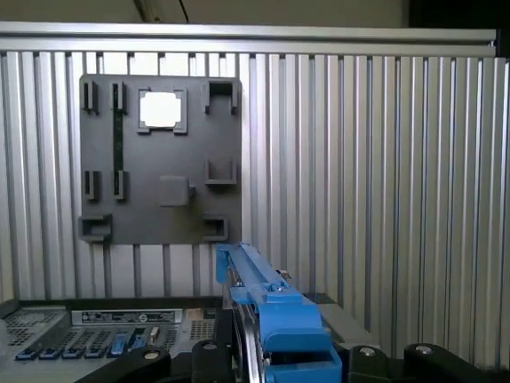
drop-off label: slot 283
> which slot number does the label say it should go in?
slot 283
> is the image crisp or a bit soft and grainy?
a bit soft and grainy
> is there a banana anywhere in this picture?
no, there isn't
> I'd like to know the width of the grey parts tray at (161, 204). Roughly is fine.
approx. 205 mm
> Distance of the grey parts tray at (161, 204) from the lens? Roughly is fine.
approx. 323 mm
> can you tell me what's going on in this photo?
a blue gripper pokes up from the bottom of the view in front of a ribbed metal wall, with a dark grey square holder mounted on the wall and a tray of blue-handled parts at the lower left.
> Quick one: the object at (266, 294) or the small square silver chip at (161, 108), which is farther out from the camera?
the small square silver chip
